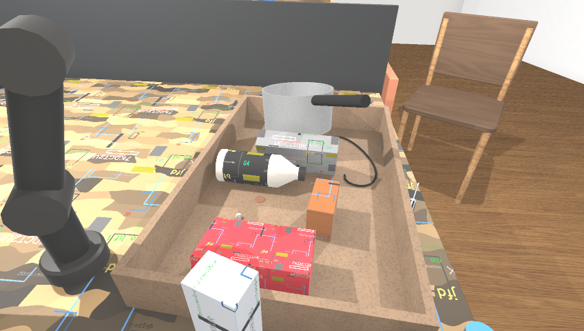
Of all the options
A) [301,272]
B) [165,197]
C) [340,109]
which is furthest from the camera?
[340,109]

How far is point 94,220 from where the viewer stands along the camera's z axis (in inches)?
22.27

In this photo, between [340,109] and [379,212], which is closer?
[379,212]

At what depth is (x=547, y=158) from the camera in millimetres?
2038

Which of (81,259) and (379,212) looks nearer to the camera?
(81,259)

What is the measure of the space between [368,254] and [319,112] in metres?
0.322

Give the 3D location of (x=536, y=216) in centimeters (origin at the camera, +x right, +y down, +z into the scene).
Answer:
(126.3, 26.2, 158.8)

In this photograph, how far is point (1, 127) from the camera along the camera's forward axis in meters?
0.845

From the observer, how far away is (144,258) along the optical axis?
0.441 m

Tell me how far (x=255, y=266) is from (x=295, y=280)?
5.3 centimetres

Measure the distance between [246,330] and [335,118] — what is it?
26.33 inches

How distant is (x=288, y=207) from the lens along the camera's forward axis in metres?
0.600

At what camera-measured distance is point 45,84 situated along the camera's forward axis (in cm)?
31.3

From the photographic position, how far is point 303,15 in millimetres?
984

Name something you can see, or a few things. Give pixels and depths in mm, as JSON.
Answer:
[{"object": "bottle", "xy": [256, 168], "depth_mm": 609}, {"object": "box", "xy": [322, 208], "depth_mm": 504}]

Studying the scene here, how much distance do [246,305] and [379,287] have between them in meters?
0.273

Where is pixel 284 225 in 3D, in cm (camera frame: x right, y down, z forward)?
(-1.3, 10.9, 56.1)

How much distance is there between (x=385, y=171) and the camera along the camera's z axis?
2.301 ft
